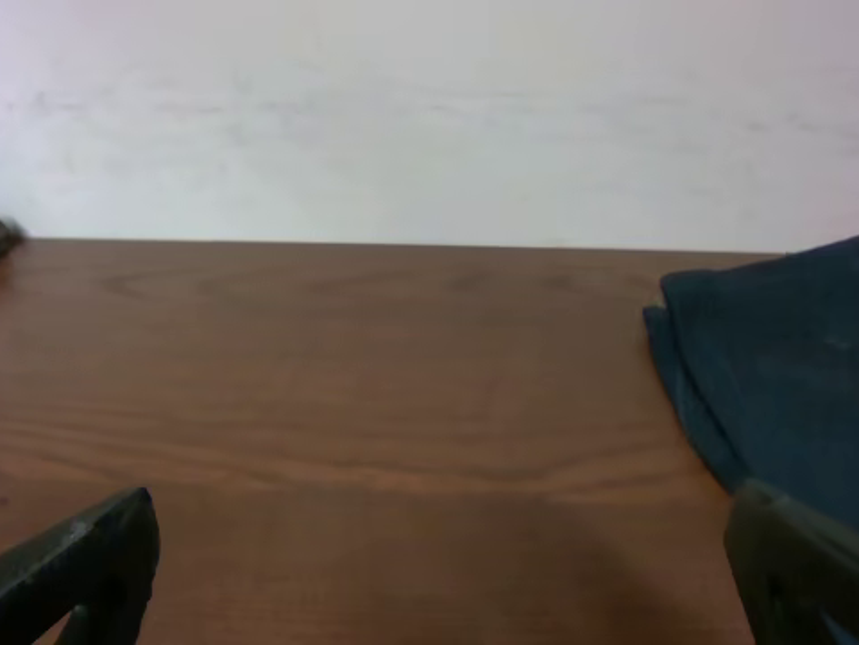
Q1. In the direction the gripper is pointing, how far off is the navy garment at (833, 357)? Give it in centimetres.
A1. 26.8 cm

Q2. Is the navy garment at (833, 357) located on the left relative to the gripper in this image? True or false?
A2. false

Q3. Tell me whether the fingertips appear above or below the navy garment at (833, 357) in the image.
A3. below

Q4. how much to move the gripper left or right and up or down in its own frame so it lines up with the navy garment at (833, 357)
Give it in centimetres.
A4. right: 26.1 cm; down: 11.0 cm

